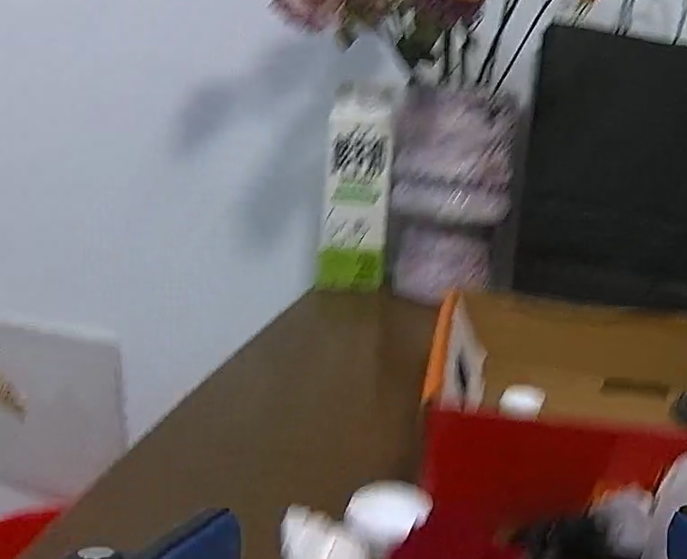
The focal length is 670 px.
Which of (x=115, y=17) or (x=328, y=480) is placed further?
(x=115, y=17)

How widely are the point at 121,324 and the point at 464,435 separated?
0.795 m

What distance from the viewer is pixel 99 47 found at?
0.916 m

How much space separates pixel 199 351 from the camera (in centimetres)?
97.6

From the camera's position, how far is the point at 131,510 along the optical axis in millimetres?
340

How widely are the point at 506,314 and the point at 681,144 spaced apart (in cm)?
30.1

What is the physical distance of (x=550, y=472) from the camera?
1.029 ft

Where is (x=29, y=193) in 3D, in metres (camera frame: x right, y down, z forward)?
(-0.513, -0.147, 1.002)

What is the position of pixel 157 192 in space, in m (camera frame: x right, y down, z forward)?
(-0.268, -0.127, 0.938)

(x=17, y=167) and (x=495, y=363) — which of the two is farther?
(x=17, y=167)

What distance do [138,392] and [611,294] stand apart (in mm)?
721

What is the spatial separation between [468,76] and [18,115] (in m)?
0.718

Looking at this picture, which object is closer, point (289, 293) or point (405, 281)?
point (405, 281)

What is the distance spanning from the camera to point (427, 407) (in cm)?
32.7

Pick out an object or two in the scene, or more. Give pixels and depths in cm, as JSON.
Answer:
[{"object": "crumpled white scrap", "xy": [316, 554], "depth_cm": 28.0}, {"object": "wooden table", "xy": [299, 374], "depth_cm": 53.3}]

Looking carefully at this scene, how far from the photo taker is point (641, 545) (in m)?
0.284

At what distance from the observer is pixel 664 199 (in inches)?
25.76

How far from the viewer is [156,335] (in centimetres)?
99.1
